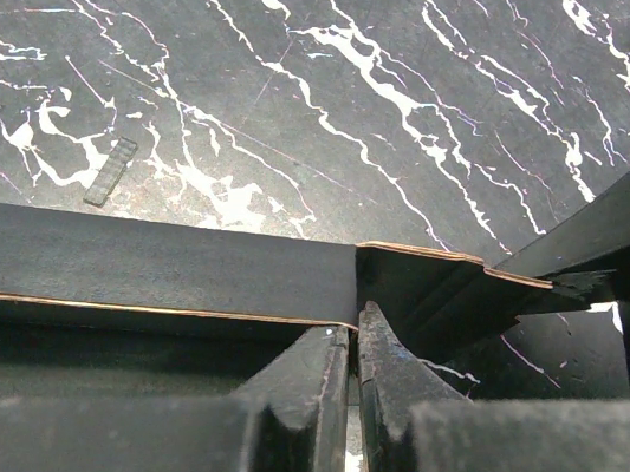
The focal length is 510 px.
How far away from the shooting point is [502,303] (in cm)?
15.6

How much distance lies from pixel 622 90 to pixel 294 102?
0.199 meters

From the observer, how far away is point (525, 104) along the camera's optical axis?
10.42 inches

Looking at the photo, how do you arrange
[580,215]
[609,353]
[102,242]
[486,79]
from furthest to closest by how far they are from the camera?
[486,79] → [609,353] → [580,215] → [102,242]

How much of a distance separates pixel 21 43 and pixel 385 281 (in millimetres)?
178

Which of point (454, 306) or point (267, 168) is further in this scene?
point (267, 168)

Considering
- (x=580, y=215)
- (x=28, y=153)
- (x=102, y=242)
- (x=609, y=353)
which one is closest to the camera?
(x=102, y=242)

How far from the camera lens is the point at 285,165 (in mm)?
220

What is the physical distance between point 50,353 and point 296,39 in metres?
0.171

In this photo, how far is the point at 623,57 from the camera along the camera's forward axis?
29.8cm

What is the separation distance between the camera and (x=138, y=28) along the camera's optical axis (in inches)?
9.01

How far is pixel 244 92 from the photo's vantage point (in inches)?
9.00

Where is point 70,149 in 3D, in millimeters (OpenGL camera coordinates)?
(-92, 33, -202)

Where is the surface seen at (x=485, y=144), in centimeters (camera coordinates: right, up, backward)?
(8.5, 4.5, -24.8)

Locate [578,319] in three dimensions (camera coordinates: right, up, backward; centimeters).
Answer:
(12.1, -3.8, -22.2)

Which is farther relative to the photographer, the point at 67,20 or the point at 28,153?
the point at 67,20

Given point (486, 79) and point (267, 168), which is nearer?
point (267, 168)

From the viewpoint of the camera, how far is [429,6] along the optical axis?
27.5 cm

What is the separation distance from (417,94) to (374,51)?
31 mm

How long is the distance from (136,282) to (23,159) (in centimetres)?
11.7

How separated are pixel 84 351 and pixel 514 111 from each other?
0.738 feet

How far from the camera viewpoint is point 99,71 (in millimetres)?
217

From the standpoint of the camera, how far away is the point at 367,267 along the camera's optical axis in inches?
5.36
